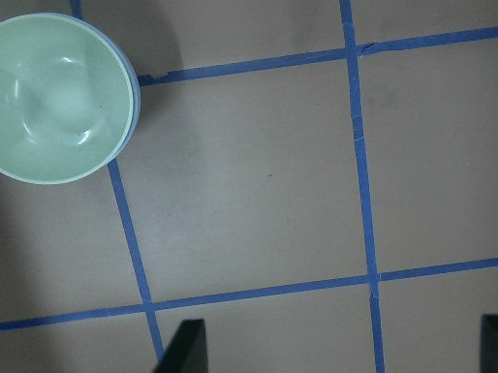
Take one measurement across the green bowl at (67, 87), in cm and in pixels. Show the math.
Actual size: about 13.3 cm
Opposite edges: (67, 15), (67, 181)
Apparent size = 181 - 15 = 166 px
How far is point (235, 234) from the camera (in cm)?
46.9
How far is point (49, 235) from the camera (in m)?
0.465
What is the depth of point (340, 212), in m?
0.465
